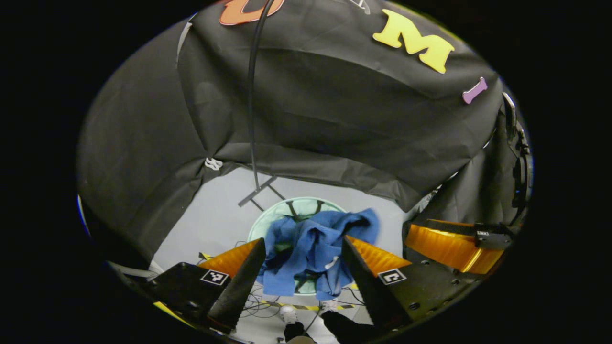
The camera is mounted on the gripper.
Relative to the camera, the point at (427, 202) is deeper than the point at (319, 85) by 12 inches.
The real-world distance between the point at (235, 122) and the point at (390, 269) is approximately 32 inches.
Seen from the camera, the point at (323, 144) lies at a depth of 29 inches.
Seen from the camera, the point at (235, 122) lies at a depth of 27 inches.
Relative to the camera, the point at (433, 149) sits at a depth of 22 inches.
By my estimate, the point at (390, 269) is 3 inches from the camera.
The camera sees the point at (337, 178) at a depth of 35 inches.
